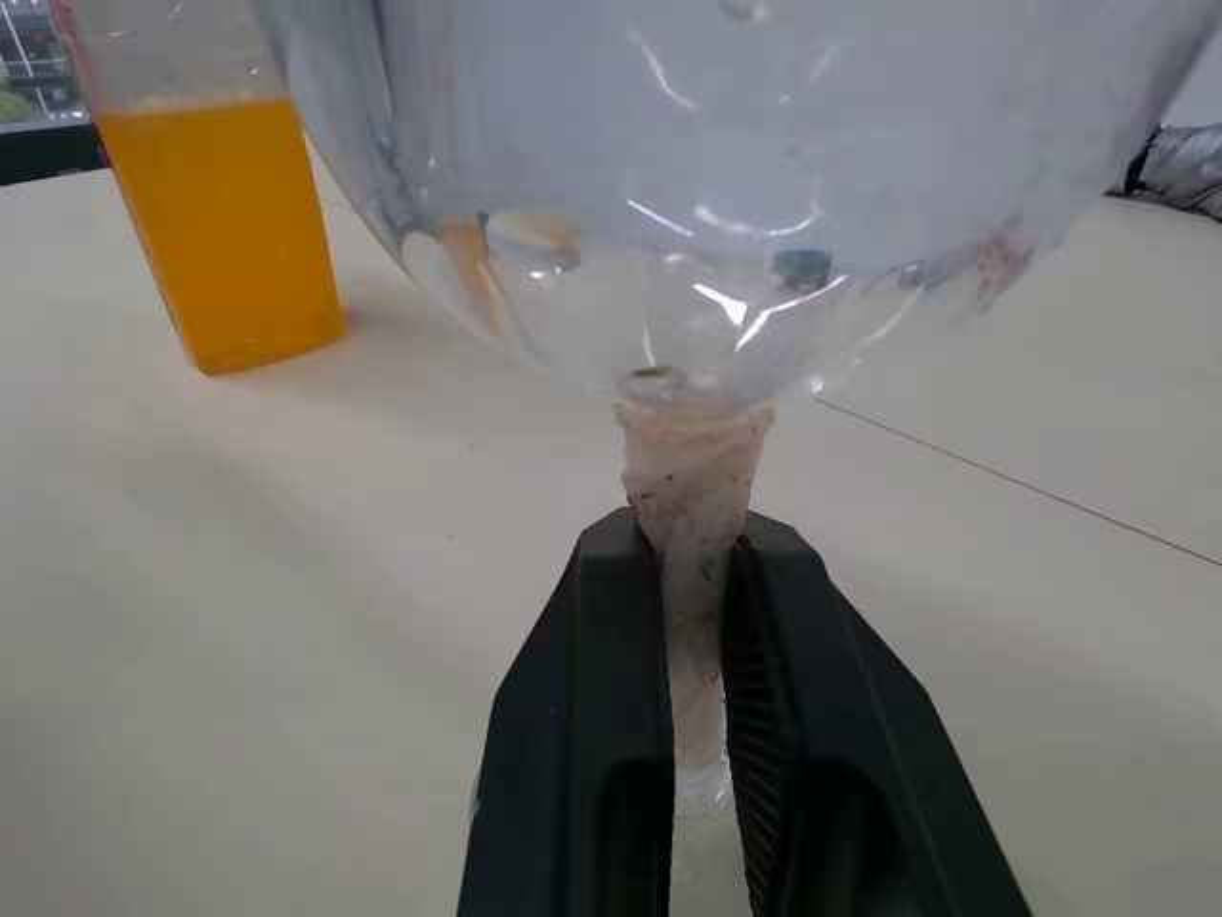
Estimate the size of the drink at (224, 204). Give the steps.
Physical size ≈ 8.4 cm
Edge pixels: (192, 105), (276, 359)
Size in pixels = √((276 - 192)² + (359 - 105)²) = 268 px
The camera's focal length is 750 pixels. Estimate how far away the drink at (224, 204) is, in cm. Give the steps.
Depth = focal length · physical size / size in pixels = 750 · 8.4 / 268 = 23.5 cm
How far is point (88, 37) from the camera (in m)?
0.210
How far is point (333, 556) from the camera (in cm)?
17.5
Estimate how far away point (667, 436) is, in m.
0.074
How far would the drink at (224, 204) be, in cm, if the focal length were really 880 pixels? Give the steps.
Depth = focal length · physical size / size in pixels = 880 · 8.4 / 268 = 27.6 cm
